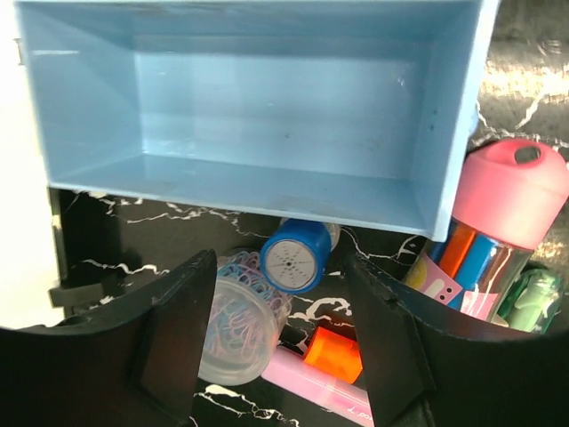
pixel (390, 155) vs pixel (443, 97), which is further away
Pixel (390, 155) is more distant.
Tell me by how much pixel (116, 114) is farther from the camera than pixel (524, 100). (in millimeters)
by 28 mm
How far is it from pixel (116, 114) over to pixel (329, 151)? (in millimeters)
approx 120 mm
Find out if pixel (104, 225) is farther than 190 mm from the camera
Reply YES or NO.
YES.
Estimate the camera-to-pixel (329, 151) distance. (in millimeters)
188 mm, roughly.
